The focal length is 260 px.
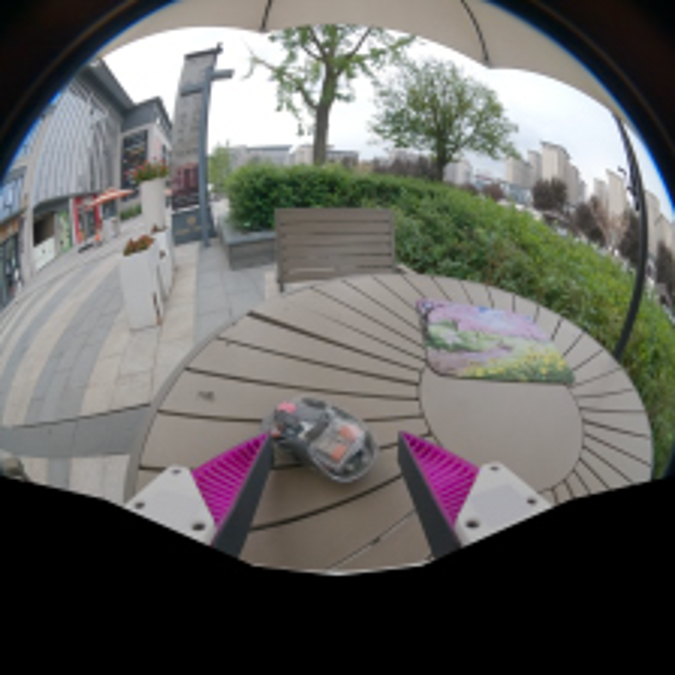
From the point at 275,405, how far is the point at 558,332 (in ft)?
1.845

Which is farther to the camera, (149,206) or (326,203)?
(149,206)

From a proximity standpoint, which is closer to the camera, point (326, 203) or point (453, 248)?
point (453, 248)

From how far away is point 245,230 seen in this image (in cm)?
314.7

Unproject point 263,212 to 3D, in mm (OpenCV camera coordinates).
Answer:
(-958, -1603, 3050)

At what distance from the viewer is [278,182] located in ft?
9.357

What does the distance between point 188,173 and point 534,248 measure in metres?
5.686

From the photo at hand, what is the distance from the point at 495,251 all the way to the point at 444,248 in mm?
589

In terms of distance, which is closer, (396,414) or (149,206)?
(396,414)

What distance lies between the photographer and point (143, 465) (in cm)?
16.8

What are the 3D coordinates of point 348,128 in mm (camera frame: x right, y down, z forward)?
(213, -4371, 4225)

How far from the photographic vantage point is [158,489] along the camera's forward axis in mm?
68

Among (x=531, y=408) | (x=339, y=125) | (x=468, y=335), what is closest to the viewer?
(x=531, y=408)

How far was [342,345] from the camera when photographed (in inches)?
13.96

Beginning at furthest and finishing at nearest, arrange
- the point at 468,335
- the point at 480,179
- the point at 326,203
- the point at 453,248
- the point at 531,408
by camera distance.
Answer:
1. the point at 480,179
2. the point at 326,203
3. the point at 453,248
4. the point at 468,335
5. the point at 531,408

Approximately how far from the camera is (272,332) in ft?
1.224

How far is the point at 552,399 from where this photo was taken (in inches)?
10.15

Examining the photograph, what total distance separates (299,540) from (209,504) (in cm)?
11.1

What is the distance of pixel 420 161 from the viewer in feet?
16.001

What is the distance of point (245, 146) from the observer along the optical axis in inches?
158.79

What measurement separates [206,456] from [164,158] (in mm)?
6003

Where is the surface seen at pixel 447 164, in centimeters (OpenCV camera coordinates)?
(256.7, -403.4, 478.8)

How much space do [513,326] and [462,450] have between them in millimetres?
314
